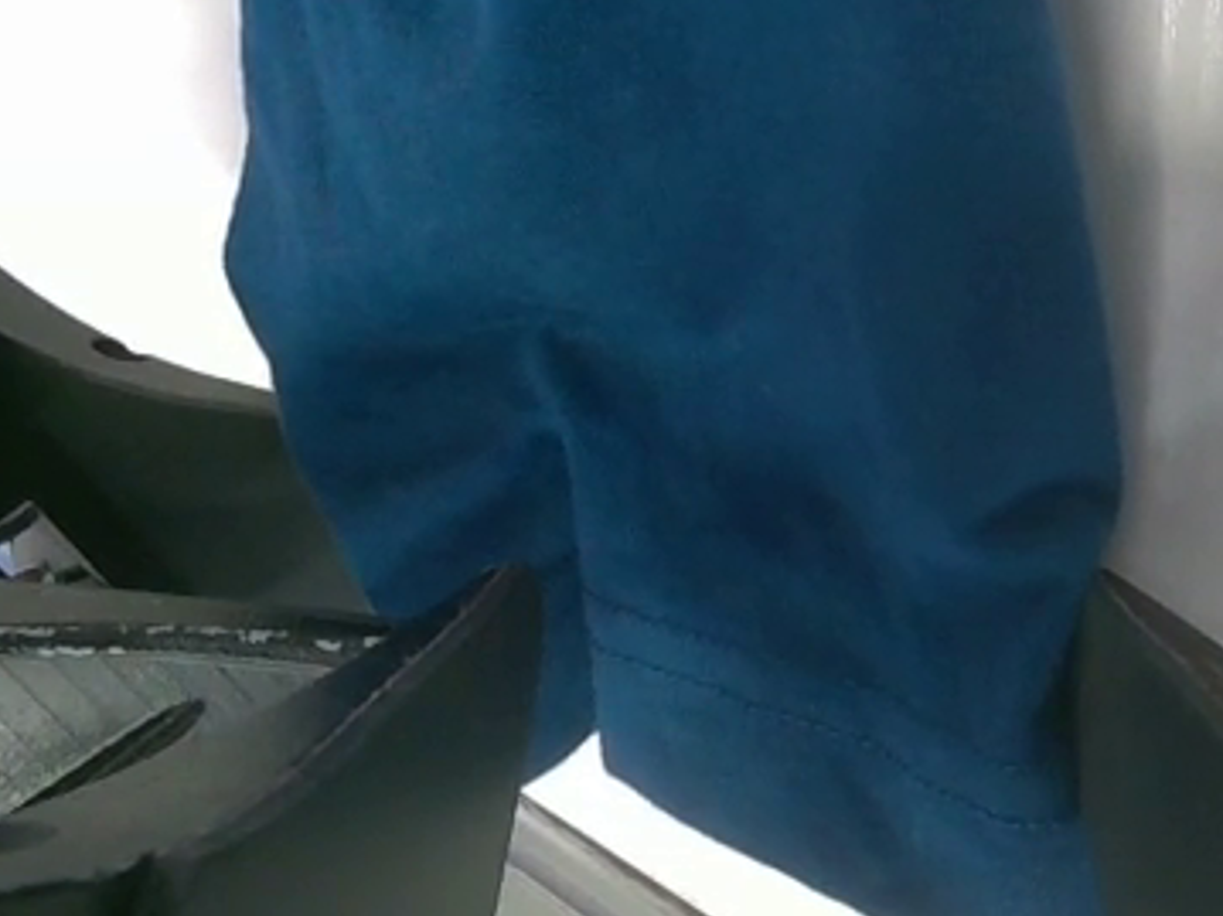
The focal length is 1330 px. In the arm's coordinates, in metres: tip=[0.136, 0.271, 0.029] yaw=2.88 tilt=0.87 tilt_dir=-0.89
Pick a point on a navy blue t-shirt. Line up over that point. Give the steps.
Navy blue t-shirt: at (659, 260)
Spot straight below the gripper: (827, 578)
Offset right in the picture ≈ -0.019 m
Offset up in the picture ≈ 0.035 m
Picture right, in the arm's axes = (cos(yaw), sin(yaw)) = (cos(2.88), sin(2.88)) = (-0.966, 0.259)
Picture up, in the arm's axes = (-sin(yaw), cos(yaw)) = (-0.259, -0.966)
Move = offset right × picture right + offset up × picture up = -0.019 × (-0.966, 0.259) + 0.035 × (-0.259, -0.966) = (0.009, -0.039) m
New position = tip + move = (0.136, 0.271) + (0.009, -0.039) = (0.145, 0.232) m
Length of the move = √(0.009² + (-0.039)²) = 0.040 m
Lined up already (within 0.02 m)? 0.040 ≥ 0.02, so no
